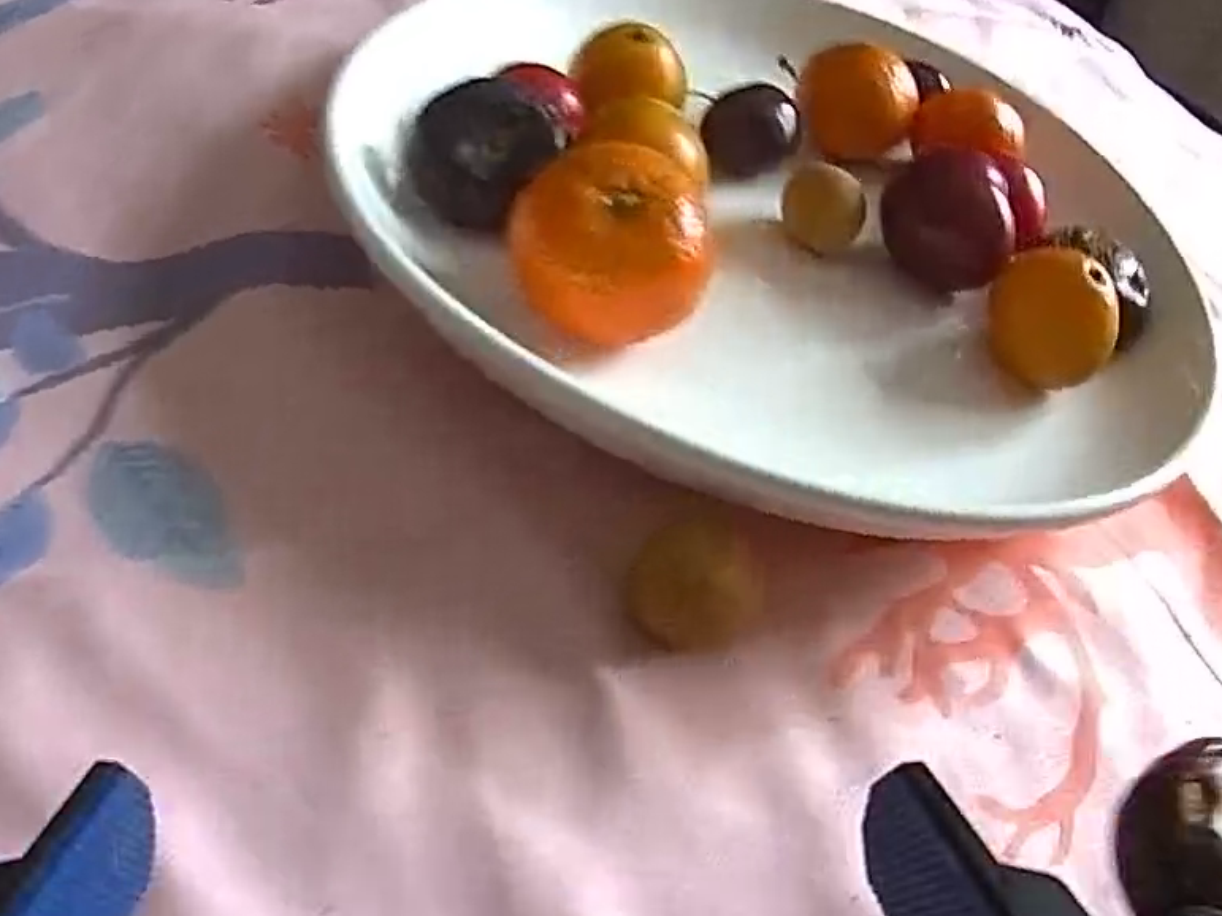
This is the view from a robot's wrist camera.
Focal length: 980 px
Imagine someone sliding the plate at column 824, row 393 over to the orange fruit at column 614, row 251. Right or left, in the image? Answer: left
Image question: is the plate at column 824, row 393 up or down from the orange fruit at column 614, row 251? Answer: down
The gripper's maximum opening is 10 cm. Is the orange fruit at column 614, row 251 too wide to go between the fingers? Answer: No.
